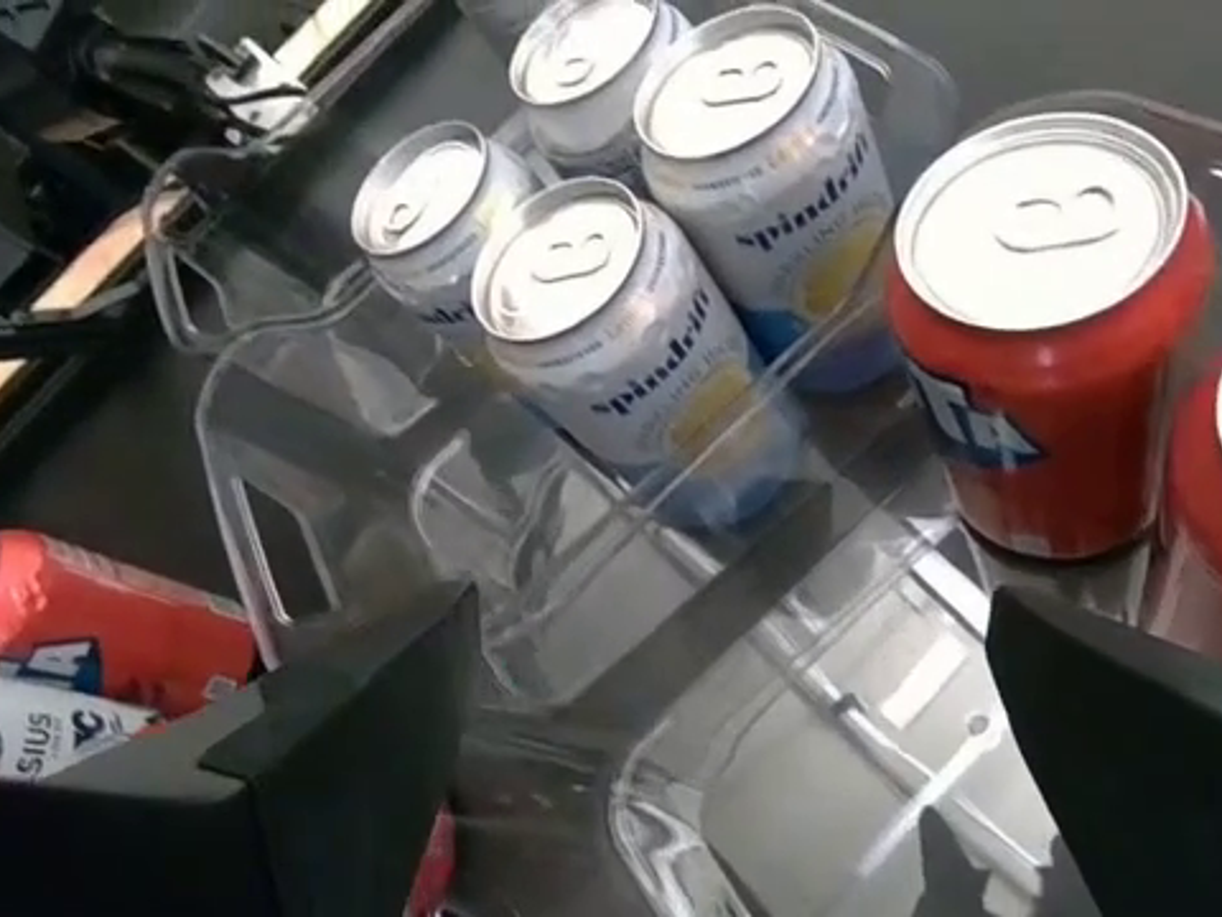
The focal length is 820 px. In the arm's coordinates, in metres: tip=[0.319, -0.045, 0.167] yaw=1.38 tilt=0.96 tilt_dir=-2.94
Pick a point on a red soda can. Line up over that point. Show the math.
Red soda can: at (19, 607)
Going straight down, the gripper lands at: (969, 769)
Gap right in the image ≈ -0.306 m
Gap up in the image ≈ 0.059 m
Image right, in the arm's axes = (cos(yaw), sin(yaw)) = (cos(1.38), sin(1.38)) = (0.190, 0.982)
Image up, in the arm's axes = (-sin(yaw), cos(yaw)) = (-0.982, 0.190)
Move = gap right × image right + gap up × image up = -0.306 × (0.190, 0.982) + 0.059 × (-0.982, 0.190) = (-0.116, -0.289) m
New position = tip + move = (0.319, -0.045) + (-0.116, -0.289) = (0.203, -0.334) m
Length of the move = √((-0.116)² + (-0.289)²) = 0.311 m
Lined up already (within 0.02 m)? 0.311 ≥ 0.02, so no
